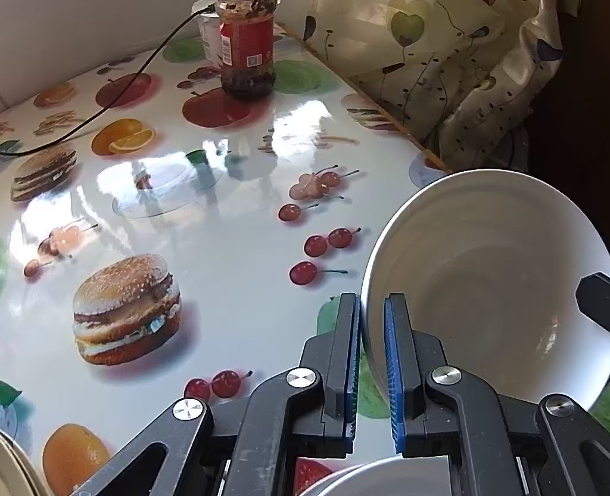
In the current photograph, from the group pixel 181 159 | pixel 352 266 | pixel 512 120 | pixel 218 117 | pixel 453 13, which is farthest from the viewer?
pixel 512 120

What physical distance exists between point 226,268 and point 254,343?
0.205 ft

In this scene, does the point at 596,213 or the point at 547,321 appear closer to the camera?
the point at 547,321

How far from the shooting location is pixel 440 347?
0.307ft

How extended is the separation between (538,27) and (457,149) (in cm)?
23.3

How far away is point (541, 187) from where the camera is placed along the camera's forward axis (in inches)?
5.10

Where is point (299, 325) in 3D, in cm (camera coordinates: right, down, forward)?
(-0.4, 5.3, 24.7)

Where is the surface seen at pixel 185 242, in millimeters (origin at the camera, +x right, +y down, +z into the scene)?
(-96, -3, 284)

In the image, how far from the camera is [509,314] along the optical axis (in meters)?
0.151

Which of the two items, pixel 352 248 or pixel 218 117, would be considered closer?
pixel 352 248

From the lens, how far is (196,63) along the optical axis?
17.73 inches

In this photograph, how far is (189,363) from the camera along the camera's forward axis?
23.0 cm

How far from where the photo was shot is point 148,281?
263mm

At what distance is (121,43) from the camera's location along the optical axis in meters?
0.453

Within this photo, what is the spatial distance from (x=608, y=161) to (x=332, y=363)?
0.933 meters

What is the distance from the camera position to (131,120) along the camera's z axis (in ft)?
1.233

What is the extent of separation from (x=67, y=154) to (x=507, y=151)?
28.82 inches

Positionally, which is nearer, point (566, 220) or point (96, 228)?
point (566, 220)

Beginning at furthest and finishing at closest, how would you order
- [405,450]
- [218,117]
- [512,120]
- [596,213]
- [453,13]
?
1. [596,213]
2. [512,120]
3. [453,13]
4. [218,117]
5. [405,450]

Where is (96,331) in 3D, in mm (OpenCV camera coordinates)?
(-158, 64, 238)

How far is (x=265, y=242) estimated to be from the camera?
0.285 m

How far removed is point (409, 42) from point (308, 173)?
0.273 metres

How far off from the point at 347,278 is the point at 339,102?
223 mm
